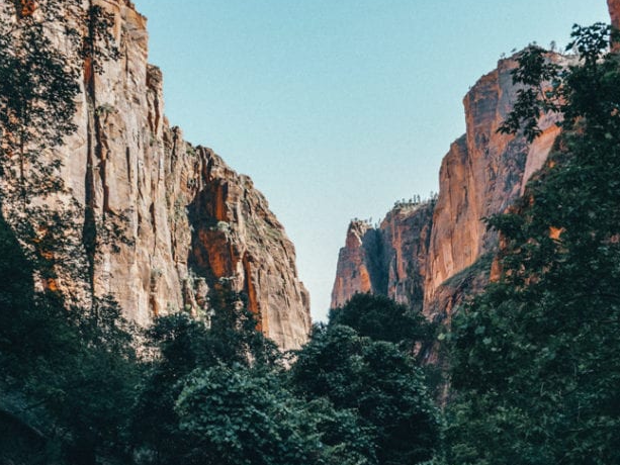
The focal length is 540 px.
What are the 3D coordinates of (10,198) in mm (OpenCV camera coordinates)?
(-6983, -778, 12472)

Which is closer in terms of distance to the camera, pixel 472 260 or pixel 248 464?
pixel 248 464

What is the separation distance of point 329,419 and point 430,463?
2579mm

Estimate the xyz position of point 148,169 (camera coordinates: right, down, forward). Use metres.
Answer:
(-17.98, -6.95, 59.66)

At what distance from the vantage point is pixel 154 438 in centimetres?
2043

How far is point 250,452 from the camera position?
8.86 metres

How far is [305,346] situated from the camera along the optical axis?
49.2 feet

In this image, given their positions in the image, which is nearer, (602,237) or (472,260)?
(602,237)

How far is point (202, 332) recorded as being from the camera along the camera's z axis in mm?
24989

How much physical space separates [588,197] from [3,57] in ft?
33.4

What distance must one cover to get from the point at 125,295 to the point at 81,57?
123ft

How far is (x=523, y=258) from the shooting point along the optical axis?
880 centimetres

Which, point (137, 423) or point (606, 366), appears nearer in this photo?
point (606, 366)

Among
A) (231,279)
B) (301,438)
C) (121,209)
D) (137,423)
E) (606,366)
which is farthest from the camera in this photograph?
(231,279)

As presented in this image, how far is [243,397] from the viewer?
9.37 metres

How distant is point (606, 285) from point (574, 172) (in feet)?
6.20

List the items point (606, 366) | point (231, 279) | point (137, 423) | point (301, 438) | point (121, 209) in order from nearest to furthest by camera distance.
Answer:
point (606, 366), point (301, 438), point (137, 423), point (121, 209), point (231, 279)

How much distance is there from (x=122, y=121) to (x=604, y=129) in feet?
169

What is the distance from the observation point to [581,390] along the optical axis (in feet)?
29.2

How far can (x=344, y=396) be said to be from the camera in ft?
46.1

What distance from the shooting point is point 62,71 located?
397 inches

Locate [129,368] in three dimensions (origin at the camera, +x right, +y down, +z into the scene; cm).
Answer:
(-865, 655, 2547)

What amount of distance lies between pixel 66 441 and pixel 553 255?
1925 centimetres
